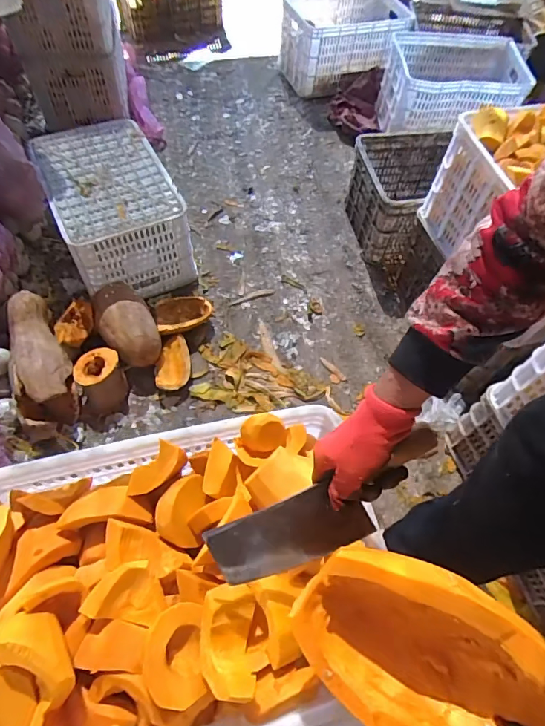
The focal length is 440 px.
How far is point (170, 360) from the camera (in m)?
1.236
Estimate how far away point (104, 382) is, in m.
1.124
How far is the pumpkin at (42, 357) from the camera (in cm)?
112.1
